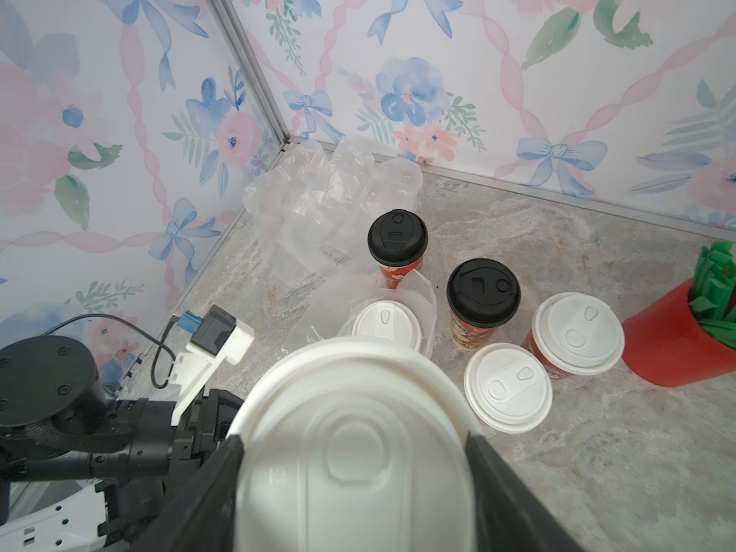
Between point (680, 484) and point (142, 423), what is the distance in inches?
25.14

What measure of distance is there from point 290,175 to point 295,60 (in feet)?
0.772

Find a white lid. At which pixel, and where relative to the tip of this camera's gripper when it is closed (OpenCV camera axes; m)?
(354, 477), offset (-0.003, 0.000, -0.011)

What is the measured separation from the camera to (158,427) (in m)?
0.258

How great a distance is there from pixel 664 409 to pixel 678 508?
11.3 cm

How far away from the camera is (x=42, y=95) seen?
17.47 inches

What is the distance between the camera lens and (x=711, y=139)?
47.4 cm

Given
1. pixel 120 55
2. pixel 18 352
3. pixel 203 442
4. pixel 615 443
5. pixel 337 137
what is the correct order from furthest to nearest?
1. pixel 337 137
2. pixel 120 55
3. pixel 615 443
4. pixel 203 442
5. pixel 18 352

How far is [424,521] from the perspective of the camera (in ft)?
0.272

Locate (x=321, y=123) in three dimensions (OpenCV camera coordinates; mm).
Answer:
(-125, -375, 816)

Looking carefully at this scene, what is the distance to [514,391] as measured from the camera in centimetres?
33.5

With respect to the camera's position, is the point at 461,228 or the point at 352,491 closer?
the point at 352,491

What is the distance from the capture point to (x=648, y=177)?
556mm

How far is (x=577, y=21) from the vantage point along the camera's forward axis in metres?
0.436

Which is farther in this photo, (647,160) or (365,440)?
(647,160)

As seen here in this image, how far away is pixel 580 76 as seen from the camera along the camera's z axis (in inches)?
19.04

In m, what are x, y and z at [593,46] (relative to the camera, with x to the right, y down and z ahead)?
(0.322, -0.306, 0.448)

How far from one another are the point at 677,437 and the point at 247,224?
0.864 metres
